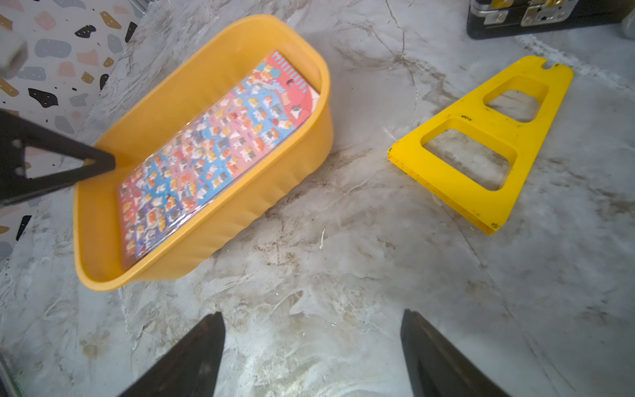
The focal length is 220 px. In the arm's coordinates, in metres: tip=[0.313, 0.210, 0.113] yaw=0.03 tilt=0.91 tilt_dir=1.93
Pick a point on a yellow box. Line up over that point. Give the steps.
Yellow box: pixel (226, 60)
Going straight down, the gripper lands at: (360, 310)
Gap right in the picture: about -0.112 m
Gap up in the picture: about 0.226 m
Picture right, in the arm's axes = (cos(yaw), sin(yaw)) = (cos(0.03), sin(0.03)) = (1.000, 0.030)
Picture up, in the arm's axes = (-sin(yaw), cos(yaw)) = (-0.030, 1.000)
Move = gap right * picture right + gap up * picture up = -0.112 * (1.000, 0.030) + 0.226 * (-0.030, 1.000) = (-0.119, 0.223) m
New position = tip + move = (0.313, 0.210) + (-0.119, 0.223) = (0.194, 0.433) m
Length of the move = sqrt((-0.119)^2 + 0.223^2) = 0.253 m
Already lined up (within 0.02 m)? 0.253 >= 0.02, so no
